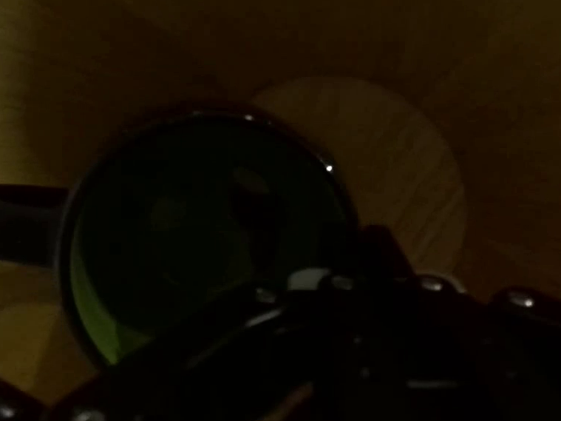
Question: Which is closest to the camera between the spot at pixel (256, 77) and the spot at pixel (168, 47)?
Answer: The spot at pixel (168, 47)

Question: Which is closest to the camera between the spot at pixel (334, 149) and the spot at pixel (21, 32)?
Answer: The spot at pixel (21, 32)

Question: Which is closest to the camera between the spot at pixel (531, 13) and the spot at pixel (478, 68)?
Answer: The spot at pixel (531, 13)

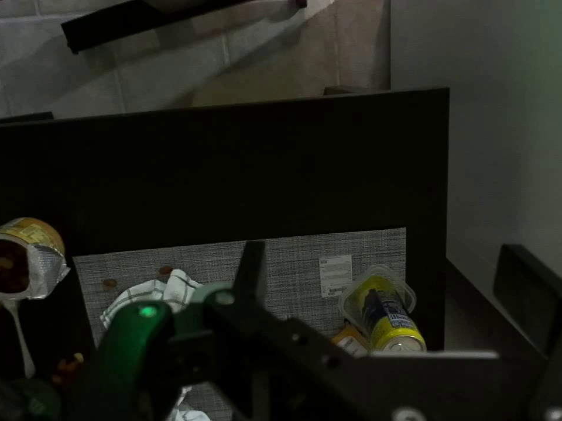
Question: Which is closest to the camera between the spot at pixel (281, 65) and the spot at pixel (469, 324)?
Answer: The spot at pixel (469, 324)

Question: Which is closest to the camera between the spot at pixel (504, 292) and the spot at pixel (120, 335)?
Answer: The spot at pixel (120, 335)

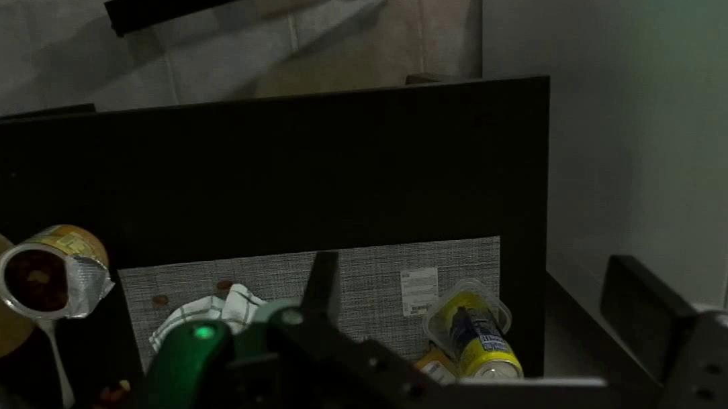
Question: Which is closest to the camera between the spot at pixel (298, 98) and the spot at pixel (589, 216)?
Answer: The spot at pixel (298, 98)

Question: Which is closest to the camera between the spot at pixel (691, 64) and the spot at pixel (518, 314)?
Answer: The spot at pixel (691, 64)

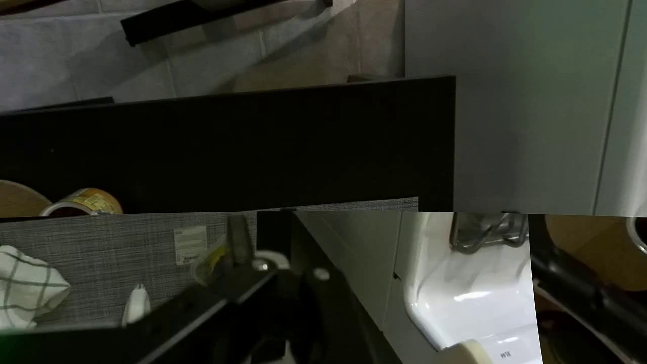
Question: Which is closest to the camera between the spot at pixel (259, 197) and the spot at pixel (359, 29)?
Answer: The spot at pixel (259, 197)

